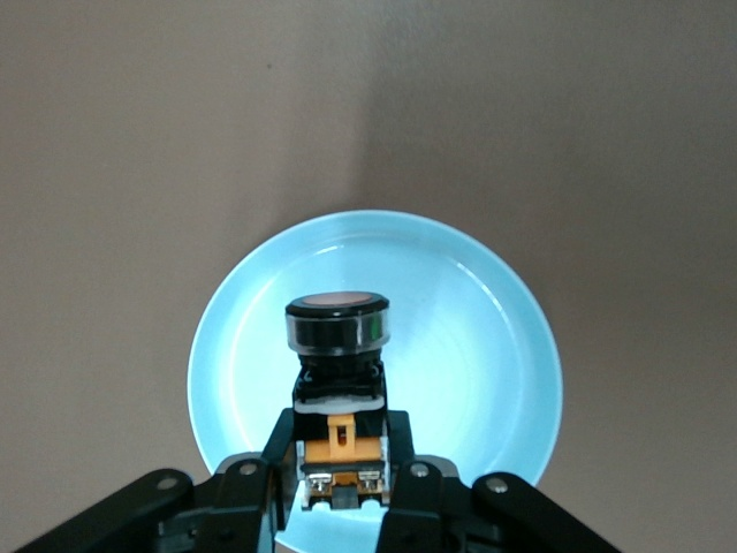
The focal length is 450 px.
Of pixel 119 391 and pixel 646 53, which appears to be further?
pixel 119 391

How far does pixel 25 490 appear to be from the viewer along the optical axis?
10.11 inches

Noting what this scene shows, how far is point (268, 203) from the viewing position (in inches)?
9.02

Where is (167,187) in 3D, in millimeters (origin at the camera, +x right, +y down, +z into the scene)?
(-106, -49, 231)

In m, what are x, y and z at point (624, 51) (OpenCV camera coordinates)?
(0.121, -0.110, 0.211)

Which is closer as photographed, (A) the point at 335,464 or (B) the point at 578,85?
(A) the point at 335,464

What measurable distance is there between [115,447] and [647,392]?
29.3 cm

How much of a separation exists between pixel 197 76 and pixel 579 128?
0.192 meters

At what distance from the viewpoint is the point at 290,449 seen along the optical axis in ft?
0.440

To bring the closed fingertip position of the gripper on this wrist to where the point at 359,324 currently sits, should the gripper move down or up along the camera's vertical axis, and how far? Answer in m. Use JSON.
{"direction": "up", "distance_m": 0.050}

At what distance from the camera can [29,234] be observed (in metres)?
0.238

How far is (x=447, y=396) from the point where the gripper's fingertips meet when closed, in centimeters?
8.4

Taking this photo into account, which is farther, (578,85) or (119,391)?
(119,391)

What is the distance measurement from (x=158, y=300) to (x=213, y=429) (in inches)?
2.94

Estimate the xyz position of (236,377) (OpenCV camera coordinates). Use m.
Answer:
(-0.071, 0.050, 0.233)

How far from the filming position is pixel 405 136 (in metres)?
0.222

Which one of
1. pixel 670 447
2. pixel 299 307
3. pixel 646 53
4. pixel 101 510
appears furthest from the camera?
pixel 670 447

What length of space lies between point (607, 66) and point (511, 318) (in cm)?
13.0

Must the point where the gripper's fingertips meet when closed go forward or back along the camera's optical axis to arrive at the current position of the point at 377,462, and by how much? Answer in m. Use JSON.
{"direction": "back", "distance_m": 0.028}

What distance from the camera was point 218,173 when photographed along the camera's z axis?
0.750 ft

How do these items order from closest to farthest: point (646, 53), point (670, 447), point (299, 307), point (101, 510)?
point (101, 510)
point (299, 307)
point (646, 53)
point (670, 447)

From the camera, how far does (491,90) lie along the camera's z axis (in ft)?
0.711

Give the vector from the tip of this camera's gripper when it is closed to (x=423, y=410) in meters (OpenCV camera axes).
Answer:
(0.037, 0.005, 0.069)

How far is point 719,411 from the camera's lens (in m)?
0.231

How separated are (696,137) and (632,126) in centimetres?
3.1

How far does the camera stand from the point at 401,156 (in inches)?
8.78
